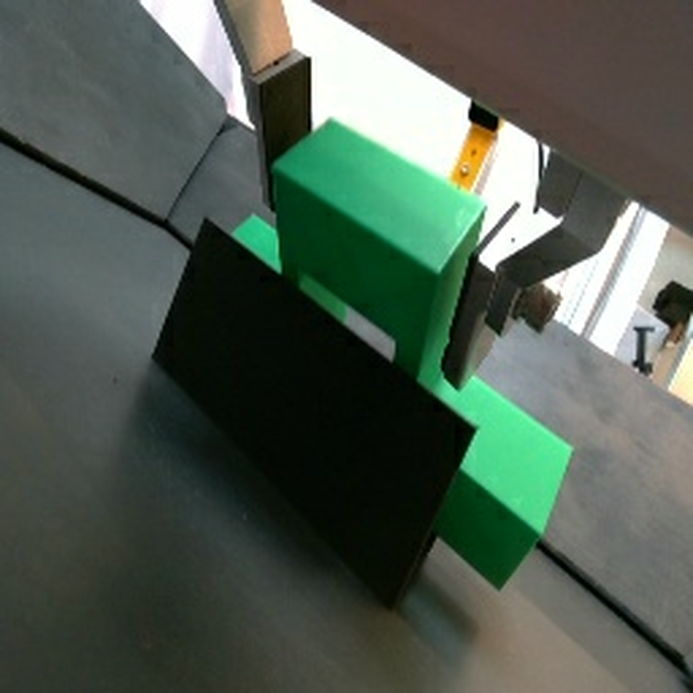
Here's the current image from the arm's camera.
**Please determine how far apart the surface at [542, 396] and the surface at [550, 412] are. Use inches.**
I get 0.6 inches.

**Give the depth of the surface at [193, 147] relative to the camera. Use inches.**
About 21.6 inches from the camera.

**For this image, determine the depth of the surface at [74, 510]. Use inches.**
I'd estimate 3.4 inches.

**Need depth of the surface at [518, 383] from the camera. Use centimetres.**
Approximately 39.7 centimetres.

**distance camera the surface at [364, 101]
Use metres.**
Roughly 0.634 metres.

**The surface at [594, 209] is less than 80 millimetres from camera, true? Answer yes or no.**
No.

